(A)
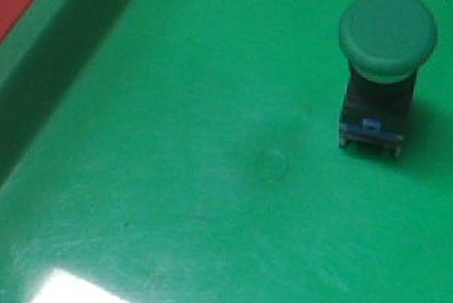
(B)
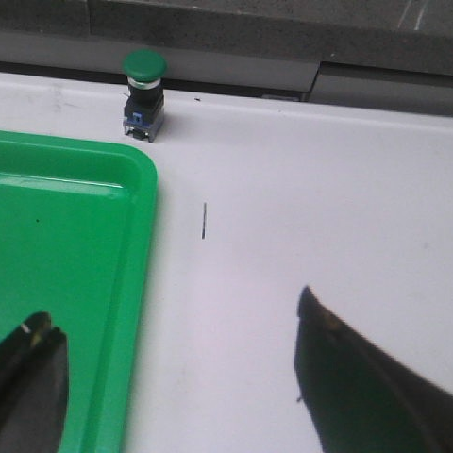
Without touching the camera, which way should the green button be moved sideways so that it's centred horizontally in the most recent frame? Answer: Right.
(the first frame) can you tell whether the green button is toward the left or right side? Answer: Right.
